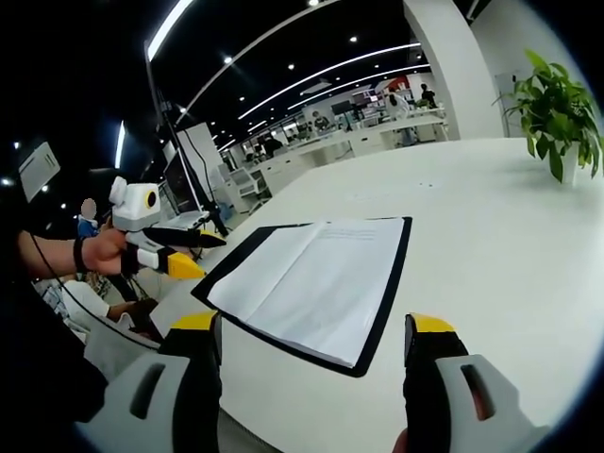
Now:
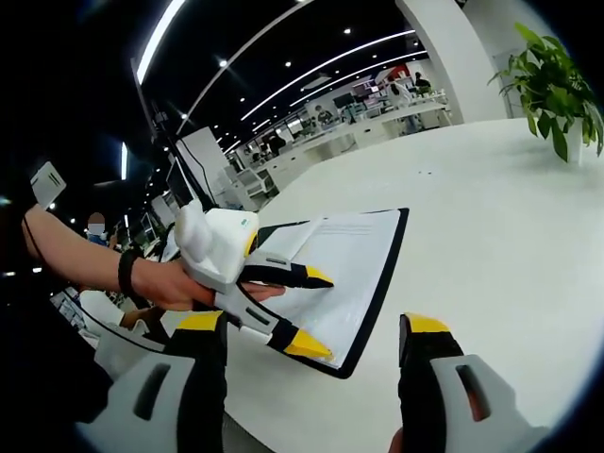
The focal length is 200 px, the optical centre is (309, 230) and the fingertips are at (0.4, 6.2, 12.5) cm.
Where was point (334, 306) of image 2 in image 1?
[342, 306]
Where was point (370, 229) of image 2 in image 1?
[375, 235]
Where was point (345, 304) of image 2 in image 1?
[354, 305]
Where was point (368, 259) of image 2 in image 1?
[375, 262]
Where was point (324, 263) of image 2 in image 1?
[330, 265]
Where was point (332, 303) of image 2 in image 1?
[340, 303]
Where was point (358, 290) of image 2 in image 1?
[366, 291]
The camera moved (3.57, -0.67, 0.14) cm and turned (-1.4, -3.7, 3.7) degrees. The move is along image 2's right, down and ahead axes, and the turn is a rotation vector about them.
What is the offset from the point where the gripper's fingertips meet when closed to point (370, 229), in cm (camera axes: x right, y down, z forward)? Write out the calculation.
Match in image 1: (375, 235)
Lens distortion: small
Without the rotation = (375, 235) rotated by (1.4, 3.7, -3.7) degrees = (390, 225)
Parallax in x = 390 - 370 = 20 px
Pixels from centre = 390 - 309 = 81 px
Depth = (focal length * move right - pixels from centre * move ahead) / parallax = (200 * 3.57 - 81 * 0.14) / 20 = (714 - 11.34) / 20 = 702.66 / 20 = 35.1 cm
Right of the camera: about 11.0 cm
Down from the camera: about -0.2 cm
Offset = (right, down, depth) - fingertips = (11.0, -0.2, 35.1) - (0.4, 6.2, 12.5) = (10.6, -6.4, 22.6) cm
Between the fingers? no
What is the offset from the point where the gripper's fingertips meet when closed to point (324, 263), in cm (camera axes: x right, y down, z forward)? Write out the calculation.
Match in image 1: (330, 265)
Lens distortion: small
Without the rotation = (330, 265) rotated by (1.4, 3.7, -3.7) degrees = (345, 258)
Parallax in x = 345 - 324 = 21 px
Pixels from centre = 345 - 309 = 36 px
Depth = (focal length * move right - pixels from centre * move ahead) / parallax = (200 * 3.57 - 36 * 0.14) / 21 = (714 - 5.04) / 21 = 708.96 / 21 = 33.8 cm
Right of the camera = (x - centre x) * depth / focal length = (324 - 309) * 33.8 / 200 = 2.5 cm
Down from the camera = (y - centre y) * depth / focal length = (263 - 230) * 33.8 / 200 = 5.6 cm
Offset = (right, down, depth) - fingertips = (2.5, 5.6, 33.8) - (0.4, 6.2, 12.5) = (2.1, -0.6, 21.3) cm
Between the fingers? no
